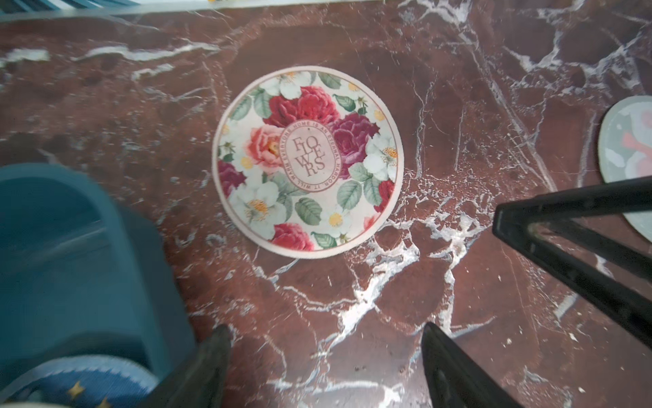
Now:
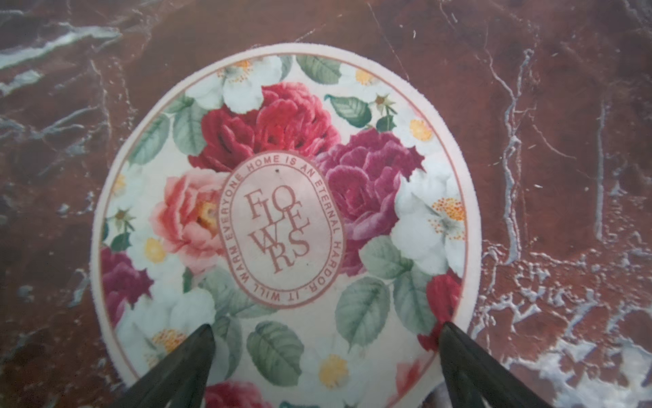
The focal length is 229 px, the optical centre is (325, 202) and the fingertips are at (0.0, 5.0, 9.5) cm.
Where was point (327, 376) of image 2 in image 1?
[333, 221]
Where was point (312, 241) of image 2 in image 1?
[326, 162]
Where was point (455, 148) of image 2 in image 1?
[394, 125]
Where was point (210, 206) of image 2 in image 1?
[274, 143]
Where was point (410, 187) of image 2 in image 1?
[373, 141]
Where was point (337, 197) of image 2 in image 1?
[338, 143]
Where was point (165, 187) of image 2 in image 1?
[250, 133]
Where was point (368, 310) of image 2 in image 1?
[352, 194]
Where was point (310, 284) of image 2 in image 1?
[324, 182]
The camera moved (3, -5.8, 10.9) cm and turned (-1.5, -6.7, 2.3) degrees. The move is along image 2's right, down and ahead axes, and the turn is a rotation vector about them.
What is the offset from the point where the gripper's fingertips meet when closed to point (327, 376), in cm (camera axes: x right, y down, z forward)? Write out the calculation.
Same point in image 1: (333, 221)
Lens distortion: small
Without the rotation = (333, 221) rotated by (1.5, 6.7, -2.3) degrees = (361, 214)
Disparity in y = 214 - 376 = -162 px
Pixels from centre = 214 - 202 = 12 px
Depth = (focal length * move down - pixels from centre * move ahead) / disparity = (229 * (-5.8) - 12 * 10.9) / (-162) = (-1328.2 - 130.8) / (-162) = -1459 / (-162) = 9.0 cm
Right of the camera ≈ 0.1 cm
Down from the camera ≈ 6.4 cm
Offset = (right, down, depth) - fingertips = (0.1, 6.4, 9.0) - (0.0, 5.0, 9.5) = (0.1, 1.4, -0.5) cm
Would the fingertips close on that exact spot? yes
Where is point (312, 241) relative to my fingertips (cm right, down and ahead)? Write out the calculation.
Same point in image 1: (326, 162)
Lens distortion: small, but non-square pixels can throw off triangulation
Estimated depth ≈ 10.5 cm
Right of the camera = (x - centre x) * depth / focal length = (312 - 325) * 10.5 / 229 = -0.6 cm
Down from the camera = (y - centre y) * depth / focal length = (241 - 202) * 10.5 / 229 = 1.8 cm
Offset = (right, down, depth) - fingertips = (-0.6, 1.8, 10.5) - (0.0, 5.0, 9.5) = (-0.6, -3.2, 1.0) cm
Would the fingertips close on that exact spot? no
